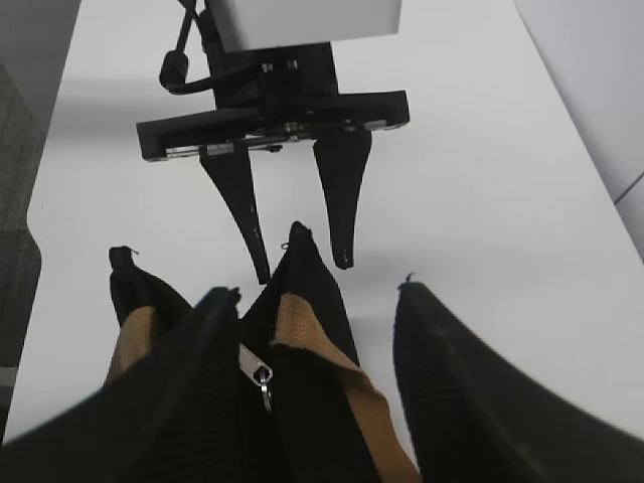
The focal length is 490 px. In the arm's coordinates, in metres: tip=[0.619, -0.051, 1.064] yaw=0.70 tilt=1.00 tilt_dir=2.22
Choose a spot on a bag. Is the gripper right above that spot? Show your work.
Bag: pixel (298, 243)
Spot straight below the gripper: (292, 423)
Gap right in the picture ≈ 0.000 m
Gap up in the picture ≈ 0.087 m
Picture right, in the arm's axes = (cos(yaw), sin(yaw)) = (cos(0.70), sin(0.70)) = (0.765, 0.644)
Picture up, in the arm's axes = (-sin(yaw), cos(yaw)) = (-0.644, 0.765)
Move = gap right × picture right + gap up × picture up = 0.000 × (0.765, 0.644) + 0.087 × (-0.644, 0.765) = (-0.056, 0.067) m
New position = tip + move = (0.619, -0.051) + (-0.056, 0.067) = (0.563, 0.016) m
Distance to move = √((-0.056)² + 0.067²) = 0.087 m
Lined up (within 0.02 m)? 0.087 ≥ 0.02, so no
